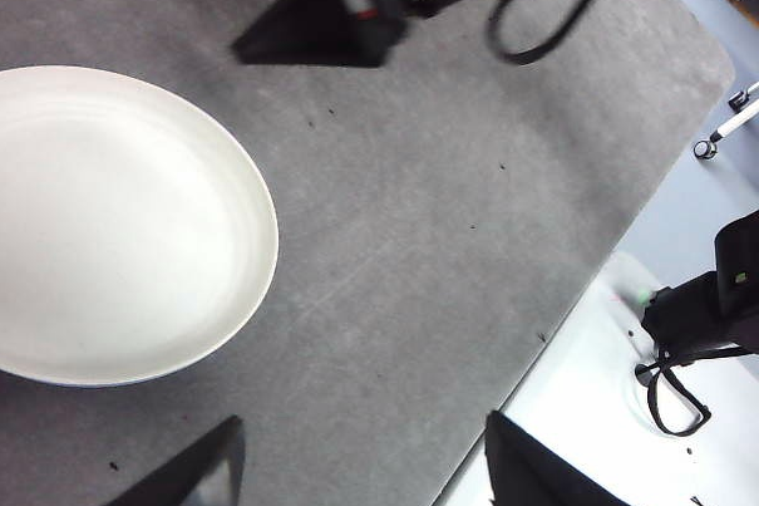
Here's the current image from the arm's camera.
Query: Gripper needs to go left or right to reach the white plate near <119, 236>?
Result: My answer: left.
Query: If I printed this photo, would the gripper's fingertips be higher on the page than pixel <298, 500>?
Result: Yes.
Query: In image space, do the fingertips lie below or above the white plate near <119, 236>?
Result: In the 2D image, the fingertips are below the white plate near <119, 236>.
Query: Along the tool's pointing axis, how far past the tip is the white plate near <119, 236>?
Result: 20.8 centimeters forward.
